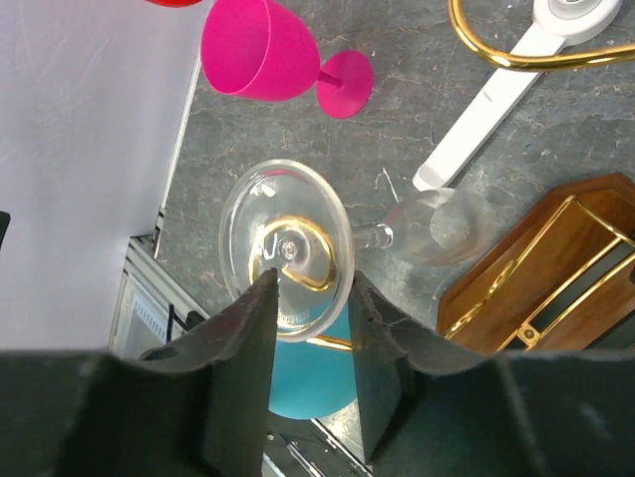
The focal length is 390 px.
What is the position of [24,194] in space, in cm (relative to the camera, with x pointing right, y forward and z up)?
(-43.0, 56.4, 6.5)

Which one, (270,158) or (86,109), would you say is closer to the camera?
(270,158)

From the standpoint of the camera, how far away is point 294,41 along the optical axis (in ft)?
1.027

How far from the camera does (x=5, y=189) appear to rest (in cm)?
54.4

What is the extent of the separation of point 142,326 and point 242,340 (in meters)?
0.755

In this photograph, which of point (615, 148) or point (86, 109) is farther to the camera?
point (86, 109)

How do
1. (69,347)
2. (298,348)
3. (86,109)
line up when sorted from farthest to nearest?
(69,347)
(86,109)
(298,348)

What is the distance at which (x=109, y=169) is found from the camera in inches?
25.31

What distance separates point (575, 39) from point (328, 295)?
1.014ft

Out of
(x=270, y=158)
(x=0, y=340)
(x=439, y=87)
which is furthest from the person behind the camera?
(x=0, y=340)

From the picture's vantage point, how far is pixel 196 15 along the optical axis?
61.6 centimetres

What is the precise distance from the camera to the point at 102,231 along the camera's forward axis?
694mm

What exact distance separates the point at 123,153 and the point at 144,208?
0.123 m

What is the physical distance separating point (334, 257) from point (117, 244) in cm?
70.6

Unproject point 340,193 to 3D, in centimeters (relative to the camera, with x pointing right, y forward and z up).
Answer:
(2.7, 45.8, 5.3)

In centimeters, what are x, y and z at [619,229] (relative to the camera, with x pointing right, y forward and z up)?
(22.4, 28.6, 0.7)

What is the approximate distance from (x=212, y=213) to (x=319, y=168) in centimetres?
21.0

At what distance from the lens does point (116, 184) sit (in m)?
0.666

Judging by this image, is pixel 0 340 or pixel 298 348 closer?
pixel 298 348

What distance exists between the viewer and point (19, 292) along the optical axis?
2.089 feet

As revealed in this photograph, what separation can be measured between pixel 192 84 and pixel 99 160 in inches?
7.72

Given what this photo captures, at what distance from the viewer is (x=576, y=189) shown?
31.6 centimetres

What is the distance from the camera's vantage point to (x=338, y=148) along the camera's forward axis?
0.454 meters
